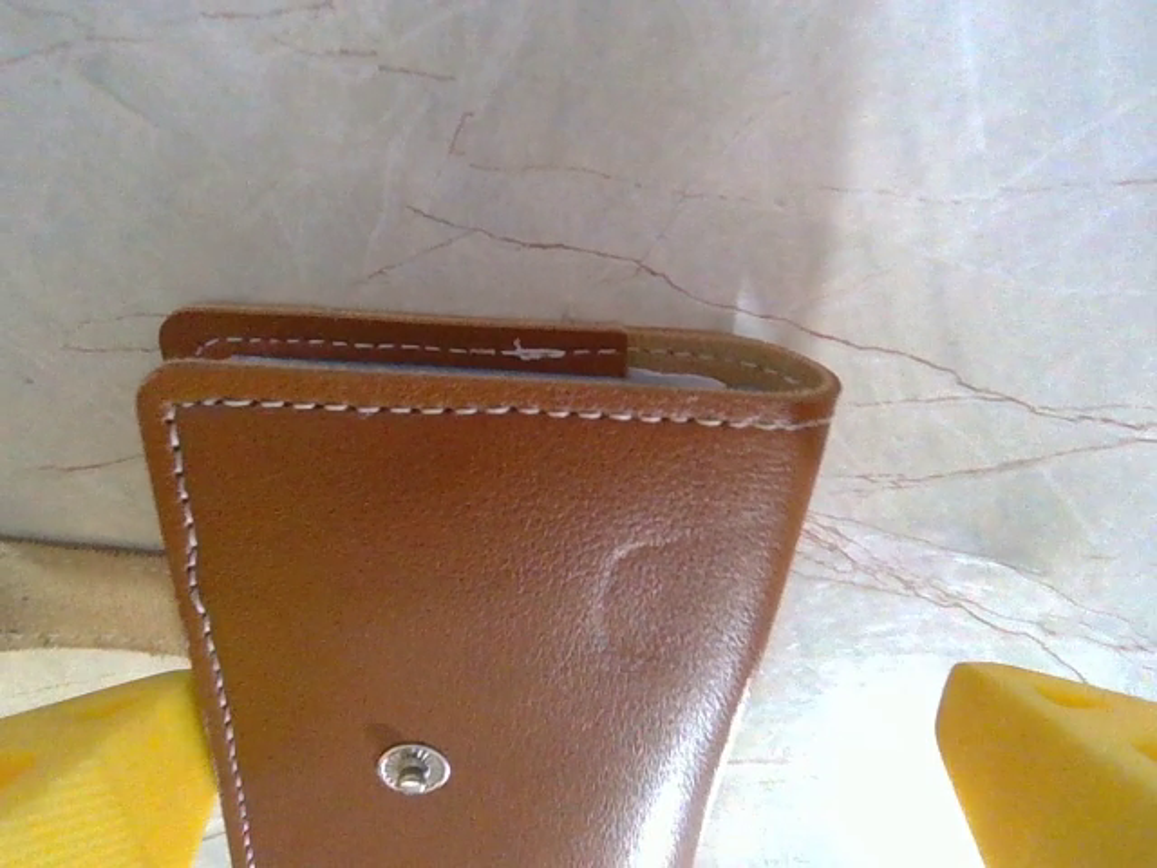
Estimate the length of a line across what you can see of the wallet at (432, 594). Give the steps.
True size ≈ 6.9 cm
Edge pixels: (174, 584), (775, 609)
Size in pixels = √((775 - 174)² + (609 - 584)²) = 602 px
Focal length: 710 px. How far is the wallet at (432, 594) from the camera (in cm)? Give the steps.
Depth = focal length × true size / size in pixels = 710 × 6.9 / 602 = 8.1 cm
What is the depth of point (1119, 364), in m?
0.089
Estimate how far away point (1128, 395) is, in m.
0.091
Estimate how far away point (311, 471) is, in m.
0.073
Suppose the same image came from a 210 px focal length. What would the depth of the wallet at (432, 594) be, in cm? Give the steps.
Depth = focal length × true size / size in pixels = 210 × 6.9 / 602 = 2.4 cm
